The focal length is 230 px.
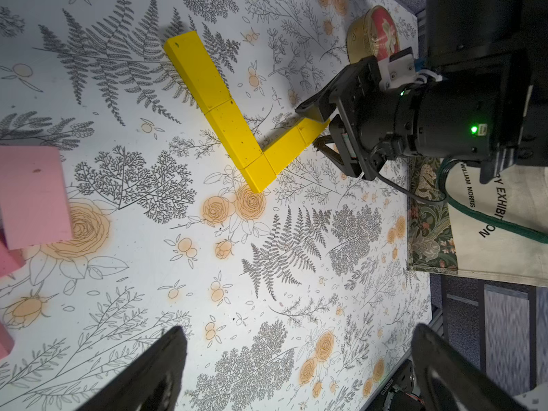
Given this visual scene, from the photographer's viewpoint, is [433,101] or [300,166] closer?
[433,101]

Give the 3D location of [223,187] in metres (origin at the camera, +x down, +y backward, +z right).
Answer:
(-0.018, -0.248, -0.051)

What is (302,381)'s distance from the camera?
316 mm

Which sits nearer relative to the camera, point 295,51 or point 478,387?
point 478,387

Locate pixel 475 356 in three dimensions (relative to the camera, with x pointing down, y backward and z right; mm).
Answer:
(377, -569, 539)

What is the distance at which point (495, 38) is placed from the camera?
11.9 cm

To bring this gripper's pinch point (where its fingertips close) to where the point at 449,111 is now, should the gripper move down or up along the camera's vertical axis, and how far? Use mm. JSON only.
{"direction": "up", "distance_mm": 111}

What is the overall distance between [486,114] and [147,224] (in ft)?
0.863

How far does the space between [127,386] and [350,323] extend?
1.231 ft

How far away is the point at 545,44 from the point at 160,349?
0.227 metres

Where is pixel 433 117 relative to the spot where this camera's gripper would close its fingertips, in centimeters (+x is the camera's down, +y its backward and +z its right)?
(-11.0, -6.3, 10.8)

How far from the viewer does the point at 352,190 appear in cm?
37.3

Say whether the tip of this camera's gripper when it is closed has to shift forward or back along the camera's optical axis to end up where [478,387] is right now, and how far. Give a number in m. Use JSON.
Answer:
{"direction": "back", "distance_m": 0.038}

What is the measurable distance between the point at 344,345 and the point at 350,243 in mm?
155

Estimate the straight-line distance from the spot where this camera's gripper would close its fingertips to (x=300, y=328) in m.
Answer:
0.245

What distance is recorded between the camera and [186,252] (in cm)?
22.9

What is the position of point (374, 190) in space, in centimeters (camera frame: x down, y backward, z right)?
(-2.6, -41.2, 18.8)

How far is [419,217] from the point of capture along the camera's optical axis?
0.464 m

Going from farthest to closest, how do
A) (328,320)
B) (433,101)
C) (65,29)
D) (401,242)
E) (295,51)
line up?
(401,242), (328,320), (295,51), (65,29), (433,101)

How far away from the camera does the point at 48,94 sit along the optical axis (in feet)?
0.576

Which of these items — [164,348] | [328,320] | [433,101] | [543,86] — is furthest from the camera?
[328,320]

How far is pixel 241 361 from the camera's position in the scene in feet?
0.866

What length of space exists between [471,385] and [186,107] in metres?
0.253

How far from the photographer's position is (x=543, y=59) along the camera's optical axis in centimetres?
11.1

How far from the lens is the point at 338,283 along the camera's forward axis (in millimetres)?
356

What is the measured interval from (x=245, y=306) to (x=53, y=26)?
0.270 metres

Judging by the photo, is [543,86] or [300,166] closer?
[543,86]
